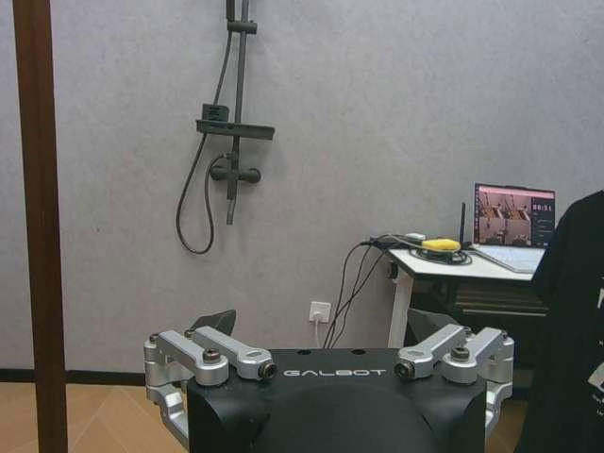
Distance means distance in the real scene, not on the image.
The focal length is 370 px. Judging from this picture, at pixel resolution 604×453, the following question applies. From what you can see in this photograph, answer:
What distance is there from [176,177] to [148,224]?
0.217 metres

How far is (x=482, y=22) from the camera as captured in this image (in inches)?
56.23

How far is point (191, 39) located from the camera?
4.453 ft

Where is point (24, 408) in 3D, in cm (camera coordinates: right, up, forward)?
(-107.2, -67.6, 141.7)

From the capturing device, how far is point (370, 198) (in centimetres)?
152.6

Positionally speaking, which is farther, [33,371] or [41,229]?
[33,371]

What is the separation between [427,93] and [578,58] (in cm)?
62.9

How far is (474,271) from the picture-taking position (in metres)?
1.117

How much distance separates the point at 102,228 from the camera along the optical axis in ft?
4.785

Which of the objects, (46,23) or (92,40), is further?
(92,40)

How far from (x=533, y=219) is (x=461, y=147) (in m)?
0.389

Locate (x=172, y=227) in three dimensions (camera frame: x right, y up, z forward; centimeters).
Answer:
(-52.4, 1.6, 148.1)

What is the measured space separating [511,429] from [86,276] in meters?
1.842

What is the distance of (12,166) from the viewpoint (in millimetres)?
1385

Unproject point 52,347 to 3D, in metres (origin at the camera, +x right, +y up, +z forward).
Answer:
(-0.494, -0.228, 0.725)

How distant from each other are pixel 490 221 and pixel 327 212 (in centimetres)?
61.0

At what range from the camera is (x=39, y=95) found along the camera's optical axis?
24.82 inches

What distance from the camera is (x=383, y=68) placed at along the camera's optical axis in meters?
1.433

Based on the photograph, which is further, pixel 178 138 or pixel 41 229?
pixel 178 138

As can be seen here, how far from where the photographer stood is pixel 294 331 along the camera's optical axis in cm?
160.8

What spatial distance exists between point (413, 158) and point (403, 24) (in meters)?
0.507
